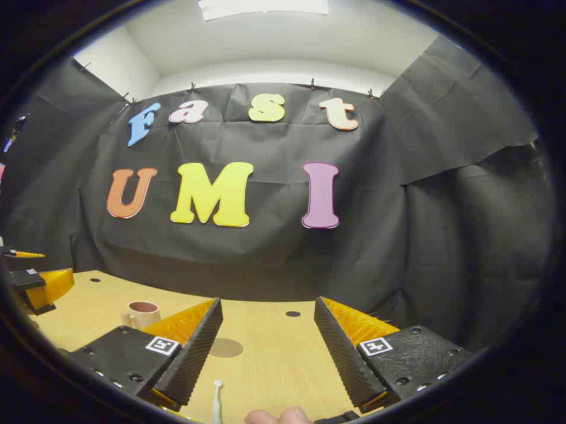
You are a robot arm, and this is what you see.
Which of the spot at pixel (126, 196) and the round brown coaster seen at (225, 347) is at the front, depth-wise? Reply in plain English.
That's the round brown coaster seen at (225, 347).
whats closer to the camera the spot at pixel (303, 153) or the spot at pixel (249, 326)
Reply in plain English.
It's the spot at pixel (249, 326).
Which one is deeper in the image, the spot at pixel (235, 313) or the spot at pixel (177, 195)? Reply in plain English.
It would be the spot at pixel (177, 195).
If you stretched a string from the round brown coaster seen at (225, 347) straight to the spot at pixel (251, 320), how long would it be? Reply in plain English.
It's about 19.2 centimetres.
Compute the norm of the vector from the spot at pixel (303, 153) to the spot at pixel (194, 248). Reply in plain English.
It's about 69.3 centimetres.
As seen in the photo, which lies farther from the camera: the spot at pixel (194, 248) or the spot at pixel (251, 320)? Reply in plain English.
The spot at pixel (194, 248), by depth.
